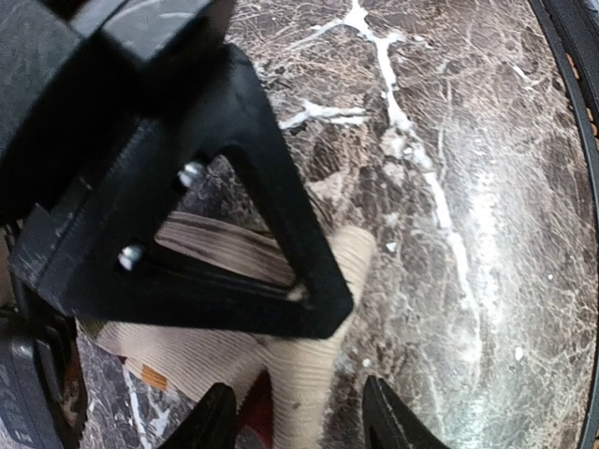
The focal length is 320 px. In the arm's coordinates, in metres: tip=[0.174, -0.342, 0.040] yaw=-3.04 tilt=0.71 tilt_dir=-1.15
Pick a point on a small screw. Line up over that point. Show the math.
Small screw: at (132, 253)
Spot straight below the gripper: (307, 384)
Gap right in the picture ≈ -0.020 m
Gap up in the picture ≈ 0.037 m
Picture right, in the arm's axes = (cos(yaw), sin(yaw)) = (cos(-3.04), sin(-3.04)) = (-0.995, -0.101)
Picture up, in the arm's axes = (-sin(yaw), cos(yaw)) = (0.101, -0.995)
Move = gap right * picture right + gap up * picture up = -0.020 * (-0.995, -0.101) + 0.037 * (0.101, -0.995) = (0.024, -0.035) m
Target = tip + move = (0.174, -0.342) + (0.024, -0.035) = (0.198, -0.377) m
Distance to move = sqrt(0.024^2 + (-0.035)^2) = 0.042 m
Already lined up (within 0.02 m)? 0.042 >= 0.02, so no
